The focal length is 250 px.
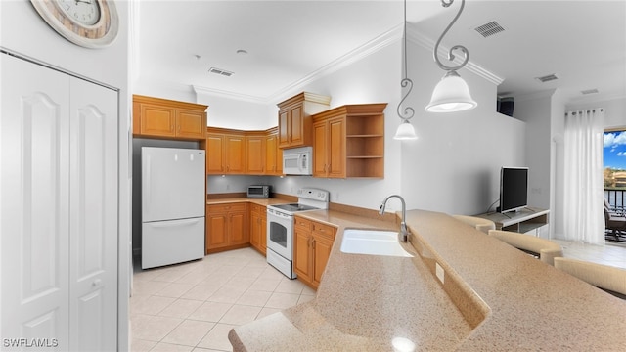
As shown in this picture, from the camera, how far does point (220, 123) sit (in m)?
5.05

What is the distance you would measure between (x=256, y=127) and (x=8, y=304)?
469 cm

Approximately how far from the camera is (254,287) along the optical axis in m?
3.20

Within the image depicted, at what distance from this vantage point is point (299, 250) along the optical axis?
3.31 m

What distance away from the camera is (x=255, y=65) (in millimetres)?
3779

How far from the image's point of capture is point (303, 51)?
331 centimetres

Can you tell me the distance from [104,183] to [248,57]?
2.64 m

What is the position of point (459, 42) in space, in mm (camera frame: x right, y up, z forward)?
(1786, 1631, 3092)

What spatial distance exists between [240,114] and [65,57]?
4.05 m

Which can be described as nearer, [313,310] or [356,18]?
[313,310]

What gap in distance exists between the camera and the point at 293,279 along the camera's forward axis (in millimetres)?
3459

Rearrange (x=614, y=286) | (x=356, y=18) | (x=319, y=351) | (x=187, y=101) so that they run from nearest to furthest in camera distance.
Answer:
1. (x=319, y=351)
2. (x=614, y=286)
3. (x=356, y=18)
4. (x=187, y=101)

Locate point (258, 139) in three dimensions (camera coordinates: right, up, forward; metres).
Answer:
(-1.09, 0.74, 5.10)

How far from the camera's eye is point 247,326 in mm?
877

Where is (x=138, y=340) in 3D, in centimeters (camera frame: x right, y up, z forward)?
(-152, -143, 220)

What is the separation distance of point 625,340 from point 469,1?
276cm

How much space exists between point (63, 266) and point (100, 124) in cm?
79

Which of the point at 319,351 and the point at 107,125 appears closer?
the point at 319,351

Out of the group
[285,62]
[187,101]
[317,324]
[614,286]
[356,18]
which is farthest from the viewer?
[187,101]

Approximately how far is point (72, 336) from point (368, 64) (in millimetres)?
3525

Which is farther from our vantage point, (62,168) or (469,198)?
(469,198)

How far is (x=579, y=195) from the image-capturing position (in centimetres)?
502

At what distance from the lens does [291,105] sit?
376cm
